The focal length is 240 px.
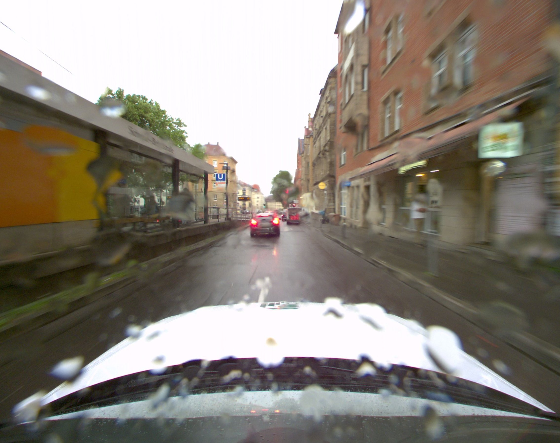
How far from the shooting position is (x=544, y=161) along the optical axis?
4544 millimetres

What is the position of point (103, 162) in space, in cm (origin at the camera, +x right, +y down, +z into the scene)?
(-374, -124, 497)

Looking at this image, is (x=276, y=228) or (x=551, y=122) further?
(x=276, y=228)

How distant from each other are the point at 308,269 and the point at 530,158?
530 centimetres

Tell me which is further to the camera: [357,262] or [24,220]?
[357,262]

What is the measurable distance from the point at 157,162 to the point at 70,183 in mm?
3306

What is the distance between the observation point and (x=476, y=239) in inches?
272

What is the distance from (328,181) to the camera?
25904 mm

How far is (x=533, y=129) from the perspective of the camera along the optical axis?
15.8 feet

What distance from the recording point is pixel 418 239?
8.28 metres

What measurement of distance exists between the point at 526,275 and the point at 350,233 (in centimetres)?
885

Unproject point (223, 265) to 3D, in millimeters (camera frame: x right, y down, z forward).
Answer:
(-1654, 1245, 6977)

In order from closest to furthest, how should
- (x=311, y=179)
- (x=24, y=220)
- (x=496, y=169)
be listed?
(x=24, y=220) → (x=496, y=169) → (x=311, y=179)

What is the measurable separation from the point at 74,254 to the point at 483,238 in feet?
32.3

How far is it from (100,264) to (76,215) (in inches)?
43.2

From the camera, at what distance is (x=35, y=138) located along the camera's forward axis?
3592 mm

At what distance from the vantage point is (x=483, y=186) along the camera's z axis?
6723 millimetres

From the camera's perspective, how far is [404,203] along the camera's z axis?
35.9ft

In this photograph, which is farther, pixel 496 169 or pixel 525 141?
pixel 496 169

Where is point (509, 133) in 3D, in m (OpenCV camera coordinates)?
(4.90, -1.86, 5.08)

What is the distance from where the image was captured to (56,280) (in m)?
4.01

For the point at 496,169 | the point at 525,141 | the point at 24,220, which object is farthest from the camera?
the point at 496,169

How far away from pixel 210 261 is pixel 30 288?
4.42m
